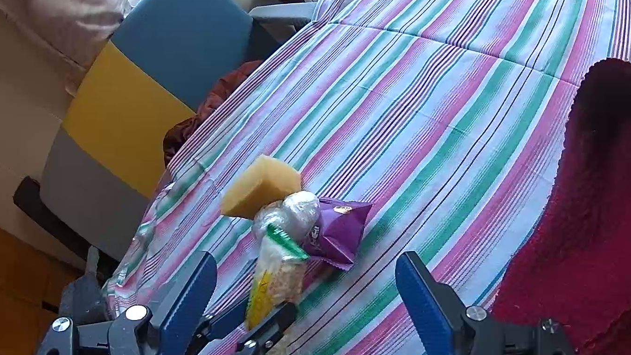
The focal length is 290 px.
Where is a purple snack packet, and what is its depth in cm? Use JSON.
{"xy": [333, 240], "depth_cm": 20.8}
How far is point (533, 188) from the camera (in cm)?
14.9
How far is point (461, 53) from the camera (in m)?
0.25
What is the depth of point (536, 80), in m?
0.18
